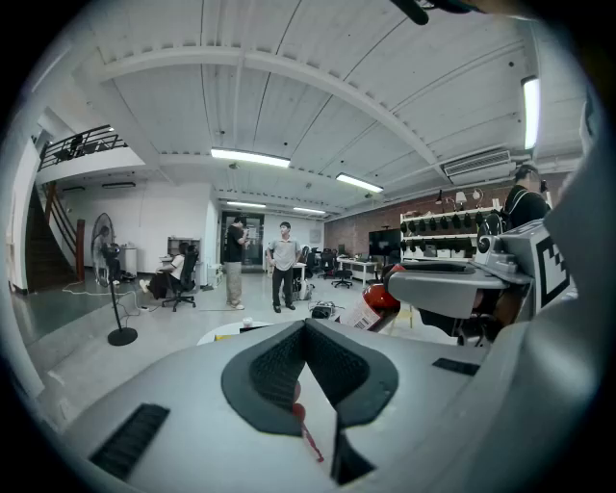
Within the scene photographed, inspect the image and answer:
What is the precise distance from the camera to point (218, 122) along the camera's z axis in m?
1.527

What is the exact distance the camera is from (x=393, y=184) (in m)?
3.328

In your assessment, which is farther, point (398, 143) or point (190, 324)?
point (398, 143)

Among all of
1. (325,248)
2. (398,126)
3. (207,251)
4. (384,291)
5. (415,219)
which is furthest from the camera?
(325,248)

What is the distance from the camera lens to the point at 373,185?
289.0 centimetres

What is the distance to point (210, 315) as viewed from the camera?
202.0cm

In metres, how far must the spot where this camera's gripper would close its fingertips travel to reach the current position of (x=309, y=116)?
2.334

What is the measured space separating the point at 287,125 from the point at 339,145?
0.949m

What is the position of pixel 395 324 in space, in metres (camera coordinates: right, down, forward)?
(1.358, 1.239, 1.917)

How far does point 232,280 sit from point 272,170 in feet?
7.948

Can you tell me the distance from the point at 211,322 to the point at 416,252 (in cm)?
412.2

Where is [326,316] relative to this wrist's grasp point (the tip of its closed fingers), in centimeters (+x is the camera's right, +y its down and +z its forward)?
(28.6, 109.2, 207.6)

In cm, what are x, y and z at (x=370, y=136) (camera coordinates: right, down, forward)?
(97.1, -172.0, 187.3)

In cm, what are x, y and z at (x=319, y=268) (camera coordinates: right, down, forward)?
(42.3, 91.7, 570.7)

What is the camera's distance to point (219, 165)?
2.415 meters

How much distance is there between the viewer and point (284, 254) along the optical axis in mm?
2495

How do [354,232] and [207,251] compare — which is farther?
[354,232]

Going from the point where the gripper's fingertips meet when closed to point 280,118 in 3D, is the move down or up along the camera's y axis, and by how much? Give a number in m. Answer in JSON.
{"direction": "up", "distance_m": 1.801}

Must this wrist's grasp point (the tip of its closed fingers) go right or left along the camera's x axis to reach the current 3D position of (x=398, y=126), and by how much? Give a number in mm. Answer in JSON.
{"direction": "right", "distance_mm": 1145}

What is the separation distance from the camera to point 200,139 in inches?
69.92

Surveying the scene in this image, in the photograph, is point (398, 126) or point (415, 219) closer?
point (398, 126)

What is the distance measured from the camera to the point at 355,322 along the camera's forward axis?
14.4 cm

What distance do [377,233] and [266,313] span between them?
365.1 centimetres

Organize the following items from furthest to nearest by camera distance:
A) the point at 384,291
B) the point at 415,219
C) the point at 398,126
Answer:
the point at 415,219 → the point at 398,126 → the point at 384,291

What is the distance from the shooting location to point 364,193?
13.406ft

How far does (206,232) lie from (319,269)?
414.7 cm

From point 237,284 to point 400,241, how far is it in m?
3.897
